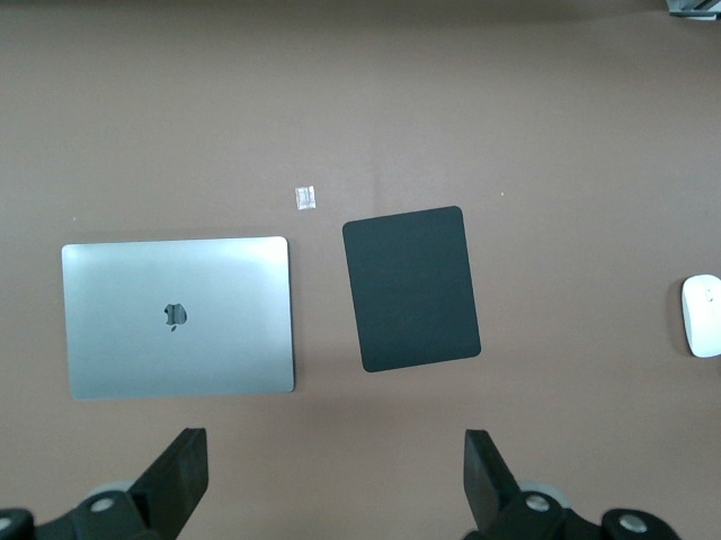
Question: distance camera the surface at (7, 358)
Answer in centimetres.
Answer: Roughly 59.6 centimetres

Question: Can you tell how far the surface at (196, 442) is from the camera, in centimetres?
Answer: Roughly 14.2 centimetres

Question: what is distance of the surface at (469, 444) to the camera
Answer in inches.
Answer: Roughly 5.5 inches

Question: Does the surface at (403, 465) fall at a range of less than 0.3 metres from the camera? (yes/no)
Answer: No

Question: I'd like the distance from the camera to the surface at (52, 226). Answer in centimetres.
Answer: Roughly 58.8 centimetres

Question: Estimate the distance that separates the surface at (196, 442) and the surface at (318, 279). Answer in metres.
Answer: Roughly 0.453 metres

